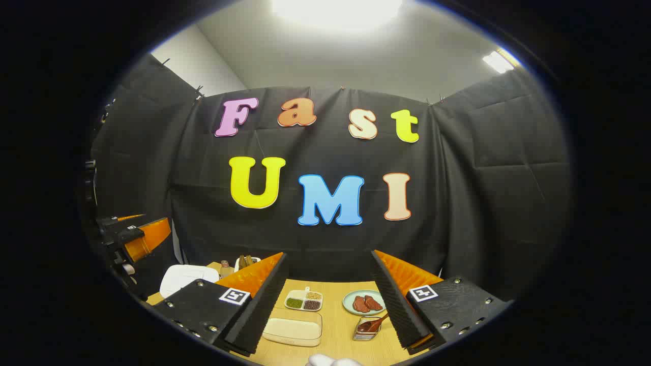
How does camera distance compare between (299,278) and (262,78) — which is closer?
(299,278)

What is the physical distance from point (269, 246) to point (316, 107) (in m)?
0.957

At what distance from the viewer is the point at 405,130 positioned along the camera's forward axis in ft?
3.091

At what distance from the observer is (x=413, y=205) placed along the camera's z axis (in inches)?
34.38

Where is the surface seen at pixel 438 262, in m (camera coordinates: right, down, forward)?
(0.699, 0.539, 0.732)

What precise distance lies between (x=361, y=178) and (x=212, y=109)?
45.76 inches

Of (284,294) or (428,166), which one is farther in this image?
(428,166)

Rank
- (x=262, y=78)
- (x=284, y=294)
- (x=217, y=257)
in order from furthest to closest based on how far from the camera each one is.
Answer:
1. (x=262, y=78)
2. (x=217, y=257)
3. (x=284, y=294)

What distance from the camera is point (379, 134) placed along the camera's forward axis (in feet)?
3.009

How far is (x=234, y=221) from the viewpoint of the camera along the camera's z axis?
0.798 metres

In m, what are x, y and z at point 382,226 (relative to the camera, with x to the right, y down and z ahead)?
(0.313, 0.254, 0.850)

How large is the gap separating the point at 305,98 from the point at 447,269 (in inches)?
57.43

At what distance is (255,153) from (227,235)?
0.557 meters

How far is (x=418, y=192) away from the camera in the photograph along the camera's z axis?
0.884 metres

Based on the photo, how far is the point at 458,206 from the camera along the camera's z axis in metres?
0.705

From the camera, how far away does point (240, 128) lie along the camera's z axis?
84.8 cm

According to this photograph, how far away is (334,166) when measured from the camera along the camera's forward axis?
2.845 ft
